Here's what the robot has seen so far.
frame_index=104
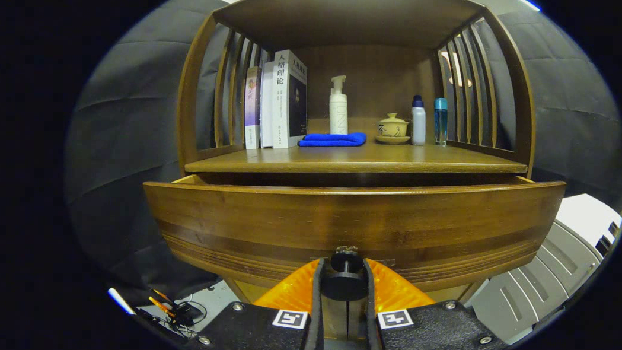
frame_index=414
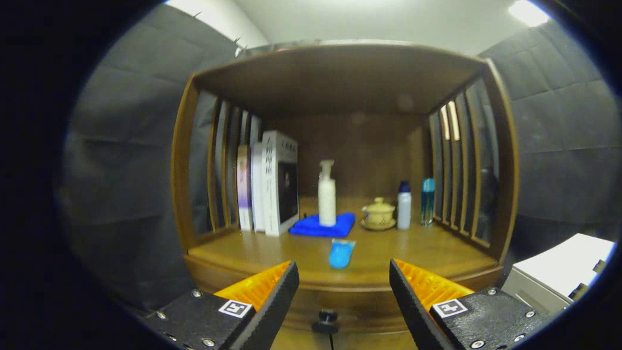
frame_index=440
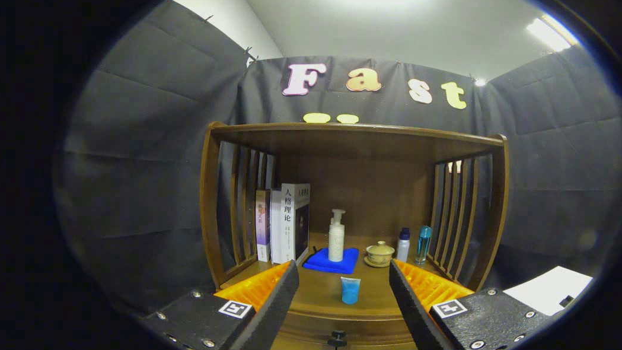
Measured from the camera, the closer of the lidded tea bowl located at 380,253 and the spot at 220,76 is the lidded tea bowl located at 380,253.
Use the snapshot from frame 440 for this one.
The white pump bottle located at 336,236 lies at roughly 505 mm from the camera.
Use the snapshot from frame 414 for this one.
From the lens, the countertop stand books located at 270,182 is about 424 mm away.
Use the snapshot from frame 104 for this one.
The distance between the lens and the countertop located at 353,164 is 216 mm.
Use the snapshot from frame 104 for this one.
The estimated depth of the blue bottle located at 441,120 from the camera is 387 mm.
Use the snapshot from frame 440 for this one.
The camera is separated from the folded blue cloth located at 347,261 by 491 mm.
